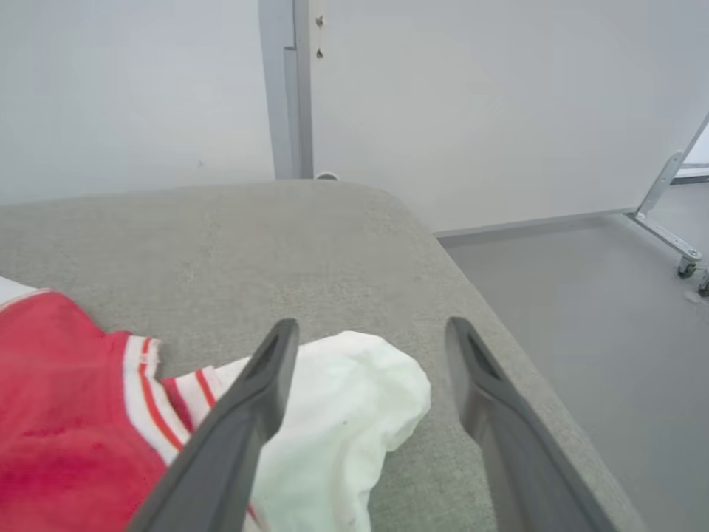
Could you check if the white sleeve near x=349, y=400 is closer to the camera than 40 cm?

Yes.

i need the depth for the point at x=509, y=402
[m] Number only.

0.075

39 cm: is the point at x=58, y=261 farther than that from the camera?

No.

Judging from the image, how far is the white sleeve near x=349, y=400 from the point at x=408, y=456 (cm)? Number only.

4.7

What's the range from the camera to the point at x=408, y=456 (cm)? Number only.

18.4

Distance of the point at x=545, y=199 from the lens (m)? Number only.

0.915

